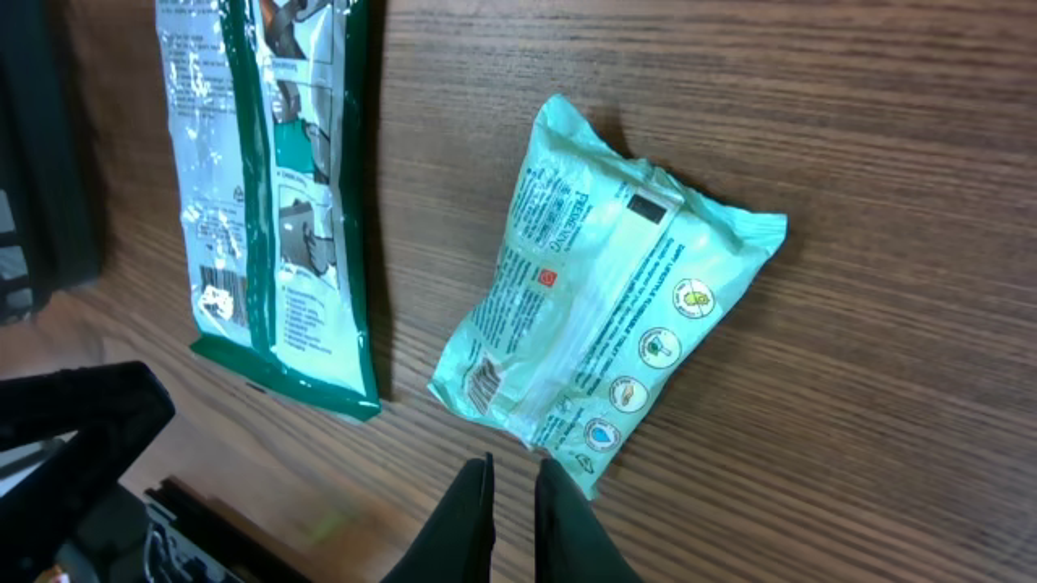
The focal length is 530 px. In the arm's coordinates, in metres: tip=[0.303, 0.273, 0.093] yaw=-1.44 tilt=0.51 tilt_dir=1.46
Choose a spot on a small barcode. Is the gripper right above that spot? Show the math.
Small barcode: pixel (483, 378)
Going straight down, the gripper lands at: (639, 334)
Offset right in the picture ≈ -0.058 m
Offset up in the picture ≈ -0.031 m
Picture right, in the arm's axes = (cos(yaw), sin(yaw)) = (cos(-1.44), sin(-1.44)) = (0.130, -0.991)
Picture up, in the arm's axes = (-sin(yaw), cos(yaw)) = (0.991, 0.130)
Move = offset right × picture right + offset up × picture up = -0.058 × (0.130, -0.991) + (-0.031) × (0.991, 0.130) = (-0.038, 0.053) m
New position = tip + move = (0.303, 0.273) + (-0.038, 0.053) = (0.265, 0.326) m
Length of the move = √((-0.038)² + 0.053²) = 0.065 m
Lined up (within 0.02 m)? 0.065 ≥ 0.02, so no
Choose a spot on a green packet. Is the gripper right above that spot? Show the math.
Green packet: pixel (632, 259)
Going straight down, the gripper lands at: (639, 334)
Offset right in the picture ≈ -0.004 m
Offset up in the picture ≈ 0.024 m
Picture right, in the arm's axes = (cos(yaw), sin(yaw)) = (cos(-1.44), sin(-1.44)) = (0.130, -0.991)
Picture up, in the arm's axes = (-sin(yaw), cos(yaw)) = (0.991, 0.130)
Move = offset right × picture right + offset up × picture up = -0.004 × (0.130, -0.991) + 0.024 × (0.991, 0.130) = (0.023, 0.007) m
New position = tip + move = (0.303, 0.273) + (0.023, 0.007) = (0.326, 0.280) m
Length of the move = √(0.023² + 0.007²) = 0.024 m
Lined up (within 0.02 m)? 0.024 ≥ 0.02, so no
